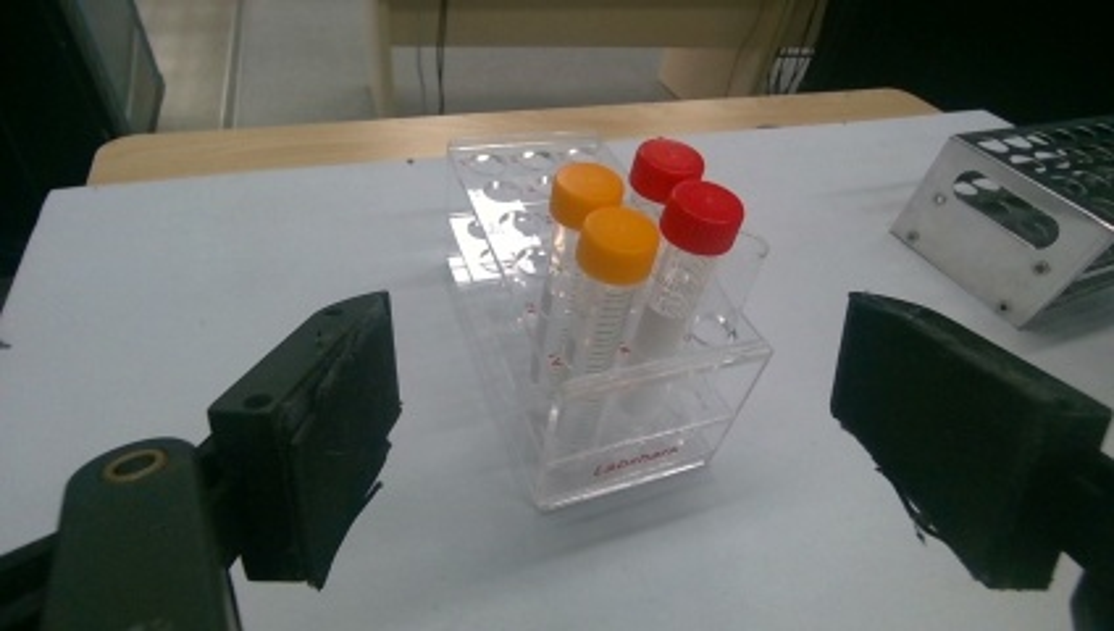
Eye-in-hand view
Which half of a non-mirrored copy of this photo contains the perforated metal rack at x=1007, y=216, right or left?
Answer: right
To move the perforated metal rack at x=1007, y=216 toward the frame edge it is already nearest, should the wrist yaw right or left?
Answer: left
